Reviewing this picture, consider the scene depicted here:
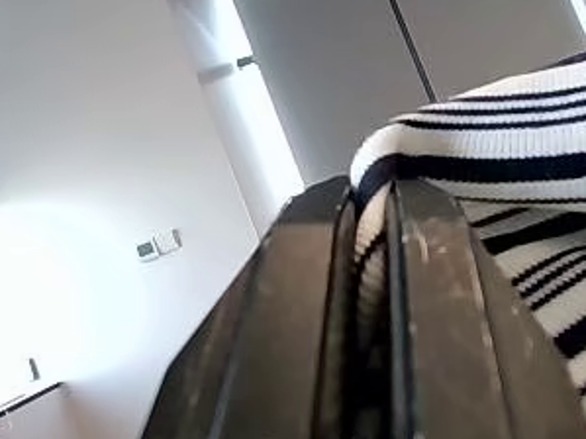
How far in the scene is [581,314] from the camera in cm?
9.2

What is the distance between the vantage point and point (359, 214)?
3.30 inches

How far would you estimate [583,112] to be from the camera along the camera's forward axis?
9.0cm

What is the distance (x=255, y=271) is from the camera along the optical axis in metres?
0.070

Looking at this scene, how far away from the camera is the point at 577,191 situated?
9.1 cm

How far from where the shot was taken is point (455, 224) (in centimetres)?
7.2

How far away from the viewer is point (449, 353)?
0.058 meters

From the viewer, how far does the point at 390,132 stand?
0.095m

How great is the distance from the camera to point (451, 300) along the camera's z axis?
6.2 centimetres
